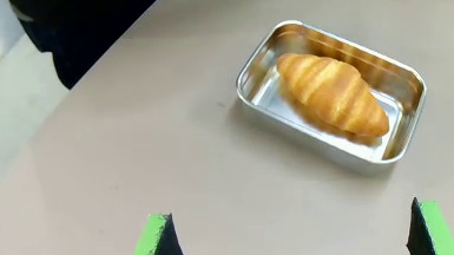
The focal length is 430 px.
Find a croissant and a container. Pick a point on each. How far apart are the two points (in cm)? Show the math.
Croissant: at (324, 85), depth ≈ 45.7 cm
Container: at (397, 86), depth ≈ 47.8 cm
Gap across the image ≈ 8.6 cm
Depth gap = 47.8 - 45.7 = 2.1 cm
Straight-line distance = √(gap across the image² + depth gap²) = √(8.6² + 2.1²) = 8.9 cm
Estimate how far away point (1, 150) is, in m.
1.368
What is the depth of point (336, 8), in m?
0.576
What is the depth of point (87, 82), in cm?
48.1
